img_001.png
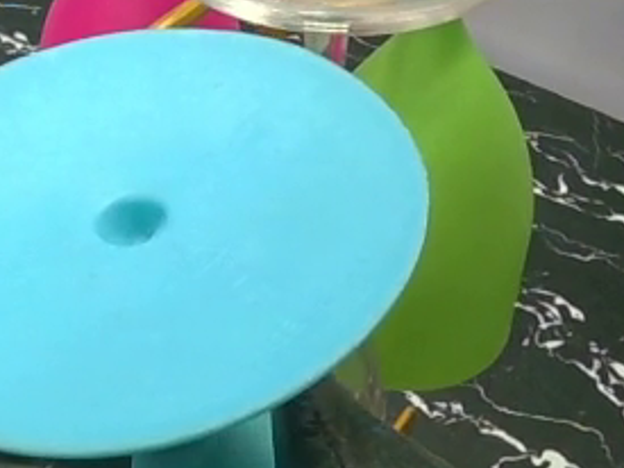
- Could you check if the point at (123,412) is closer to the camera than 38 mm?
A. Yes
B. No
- B
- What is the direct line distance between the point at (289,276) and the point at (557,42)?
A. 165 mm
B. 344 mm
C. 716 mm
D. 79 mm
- C
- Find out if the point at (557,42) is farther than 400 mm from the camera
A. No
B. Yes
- B
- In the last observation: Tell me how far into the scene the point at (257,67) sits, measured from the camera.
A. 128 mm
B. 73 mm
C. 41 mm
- A
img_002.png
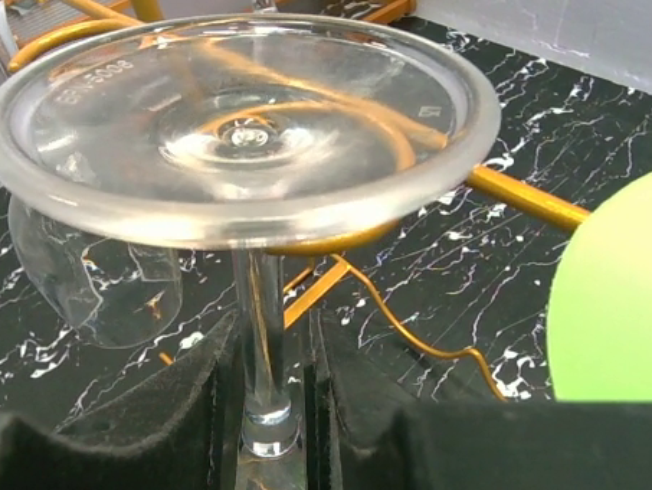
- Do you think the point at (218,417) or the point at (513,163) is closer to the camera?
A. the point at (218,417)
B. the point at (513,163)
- A
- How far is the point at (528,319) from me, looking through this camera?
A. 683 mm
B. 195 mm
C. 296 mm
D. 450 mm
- D
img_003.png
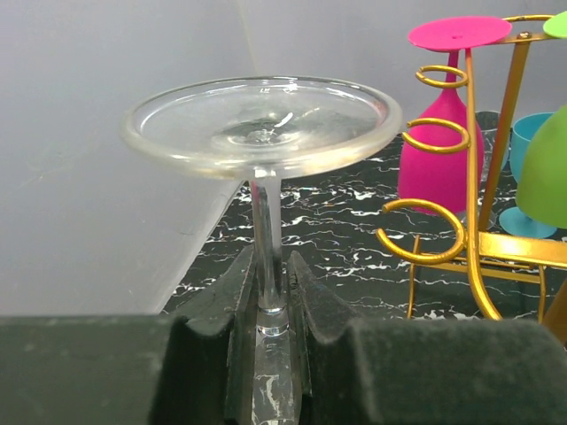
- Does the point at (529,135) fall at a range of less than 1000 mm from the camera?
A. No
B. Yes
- B
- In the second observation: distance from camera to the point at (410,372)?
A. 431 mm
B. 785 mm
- A
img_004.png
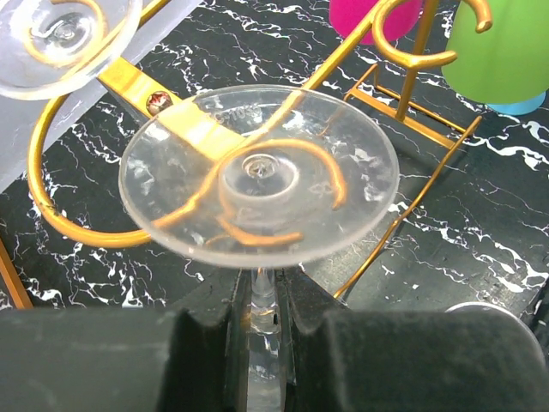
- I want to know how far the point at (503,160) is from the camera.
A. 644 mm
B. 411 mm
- B
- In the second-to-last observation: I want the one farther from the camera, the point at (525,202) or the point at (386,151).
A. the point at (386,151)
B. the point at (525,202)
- A
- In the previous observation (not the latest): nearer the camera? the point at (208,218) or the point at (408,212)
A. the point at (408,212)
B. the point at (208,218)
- A
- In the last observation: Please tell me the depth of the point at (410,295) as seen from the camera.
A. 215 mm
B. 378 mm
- B
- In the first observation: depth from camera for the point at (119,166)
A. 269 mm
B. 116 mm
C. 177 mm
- B
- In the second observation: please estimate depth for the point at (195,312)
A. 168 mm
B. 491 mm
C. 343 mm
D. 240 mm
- B
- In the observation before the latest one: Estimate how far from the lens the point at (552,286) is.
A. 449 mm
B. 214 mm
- A
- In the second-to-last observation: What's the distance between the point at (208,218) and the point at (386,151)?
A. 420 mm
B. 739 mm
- A
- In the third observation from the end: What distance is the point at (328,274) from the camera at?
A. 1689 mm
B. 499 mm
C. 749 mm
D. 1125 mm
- B
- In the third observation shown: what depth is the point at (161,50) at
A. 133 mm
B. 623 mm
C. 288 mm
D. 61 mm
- B
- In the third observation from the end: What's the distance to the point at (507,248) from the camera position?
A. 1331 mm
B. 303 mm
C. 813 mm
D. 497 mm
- D
